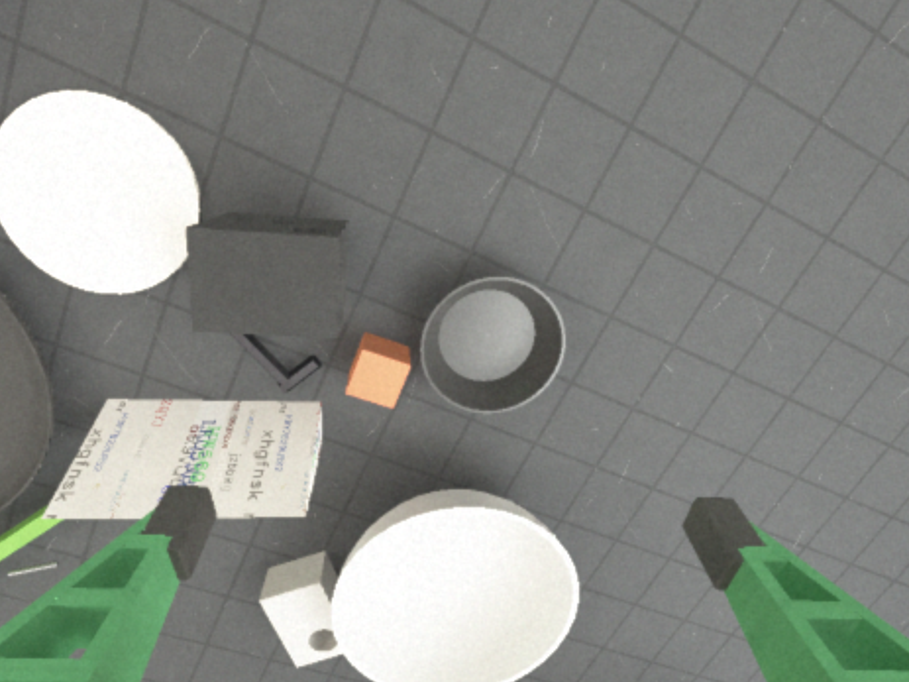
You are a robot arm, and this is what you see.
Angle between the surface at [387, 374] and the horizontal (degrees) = 0
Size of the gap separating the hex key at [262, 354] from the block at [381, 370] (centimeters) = 1.6
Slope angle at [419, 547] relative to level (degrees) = 0
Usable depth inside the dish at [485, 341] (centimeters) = 1.8
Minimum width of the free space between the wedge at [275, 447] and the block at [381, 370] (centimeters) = 2.6
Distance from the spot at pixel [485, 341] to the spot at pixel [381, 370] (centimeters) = 6.5
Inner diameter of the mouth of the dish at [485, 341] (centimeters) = 7.7
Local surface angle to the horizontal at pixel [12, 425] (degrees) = 0
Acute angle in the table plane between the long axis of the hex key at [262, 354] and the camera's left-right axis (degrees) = 54
